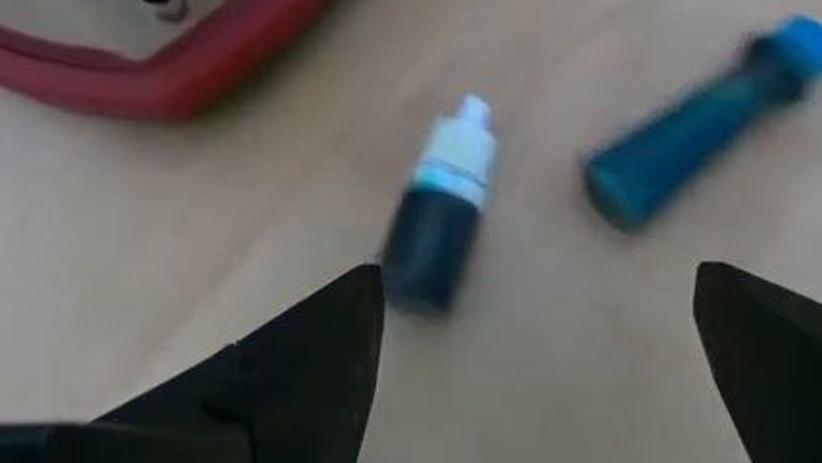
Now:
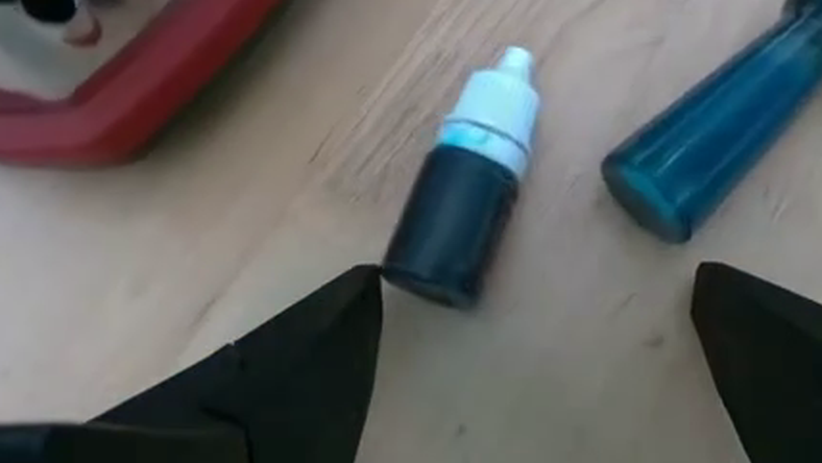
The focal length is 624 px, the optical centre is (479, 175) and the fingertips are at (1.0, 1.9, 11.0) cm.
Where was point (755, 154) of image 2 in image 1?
[700, 170]
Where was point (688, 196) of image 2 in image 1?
[647, 199]
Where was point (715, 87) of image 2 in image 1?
[674, 115]
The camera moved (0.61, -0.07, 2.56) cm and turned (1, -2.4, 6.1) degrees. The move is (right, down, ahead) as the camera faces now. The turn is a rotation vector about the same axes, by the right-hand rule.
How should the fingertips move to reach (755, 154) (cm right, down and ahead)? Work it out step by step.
Same point in image 1: (700, 170)
Lens distortion: small
With the camera's turn undone = (700, 170) rotated by (-1, 2.4, -6.1) degrees = (729, 156)
Shift in x = 729 - 755 = -26 px
Pixels from centre = 729 - 479 = 250 px
Depth = (focal length * move right - pixels from centre * move ahead) / shift = (624 * 0.61 - 250 * 2.56) / (-26) = (380.64 - 640) / (-26) = -259.36 / (-26) = 10.0 cm
Right of the camera = (x - centre x) * depth / focal length = (755 - 479) * 10.0 / 624 = 4.4 cm
Down from the camera = (y - centre y) * depth / focal length = (154 - 175) * 10.0 / 624 = -0.3 cm
From the fingertips = (right, down, depth) - fingertips = (4.4, -0.3, 10.0) - (1.0, 1.9, 11.0) = (3.4, -2.2, -1.0) cm
Between the fingers? no
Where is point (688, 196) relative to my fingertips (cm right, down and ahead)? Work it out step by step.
Same point in image 1: (647, 199)
Lens distortion: small, but the parallax is too slight for a reliable depth
Depth ~ 10.2 cm
Right of the camera = (x - centre x) * depth / focal length = (688 - 479) * 10.2 / 624 = 3.4 cm
Down from the camera = (y - centre y) * depth / focal length = (196 - 175) * 10.2 / 624 = 0.3 cm
From the fingertips = (right, down, depth) - fingertips = (3.4, 0.3, 10.2) - (1.0, 1.9, 11.0) = (2.4, -1.6, -0.8) cm
Between the fingers? maybe
